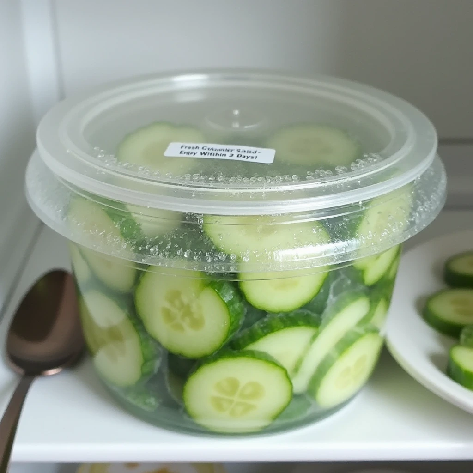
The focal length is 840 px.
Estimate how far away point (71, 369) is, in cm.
38.4
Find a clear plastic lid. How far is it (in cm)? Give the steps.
Pixel: (239, 169)
Endpoints: (30, 166), (444, 175)
Span in the image = sqrt((444 - 30)**2 + (175 - 166)**2) = 414 px
True span ~ 16.5 cm
Distance from the camera = focal length * true span / span in the image = 840 * 16.5 / 414 = 33.5 cm
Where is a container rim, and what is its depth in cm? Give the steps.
Pixel: (238, 196)
Endpoints: (39, 148), (434, 148)
Span in the image = 434 - 39 = 395 px
True span ~ 15.6 cm
Distance from the camera = focal length * true span / span in the image = 840 * 15.6 / 395 = 33.2 cm
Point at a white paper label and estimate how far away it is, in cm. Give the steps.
Pixel: (221, 152)
Endpoints: (166, 148), (274, 155)
Span in the image = sqrt((274 - 166)**2 + (155 - 148)**2) = 108 px
True span ~ 4.4 cm
Distance from the camera = focal length * true span / span in the image = 840 * 4.4 / 108 = 34.2 cm
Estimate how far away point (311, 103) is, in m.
0.40
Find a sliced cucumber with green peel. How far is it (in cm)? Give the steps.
Pixel: (266, 238)
Endpoints: (205, 232), (328, 242)
Span in the image = sqrt((328 - 205)**2 + (242 - 232)**2) = 123 px
True span ~ 4.5 cm
Distance from the camera = focal length * true span / span in the image = 840 * 4.5 / 123 = 30.7 cm
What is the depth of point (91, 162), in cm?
33.0
